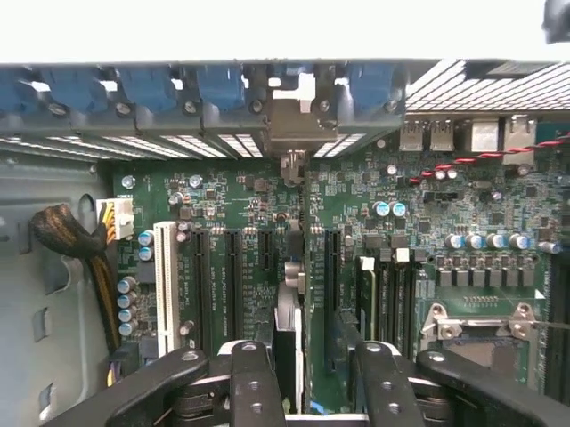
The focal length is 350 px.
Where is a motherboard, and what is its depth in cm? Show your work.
Pixel: (414, 253)
Endpoints: (118, 292), (549, 257)
Size in the image = √((549 − 118)² + (292 − 257)²) = 432 px
Real size ≈ 27.1 cm
Distance from the camera = focal length × real size ÷ size in the image = 350 × 27.1 ÷ 432 = 22.0 cm
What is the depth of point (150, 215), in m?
0.217
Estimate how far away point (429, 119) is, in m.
0.190
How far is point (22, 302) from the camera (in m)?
0.152
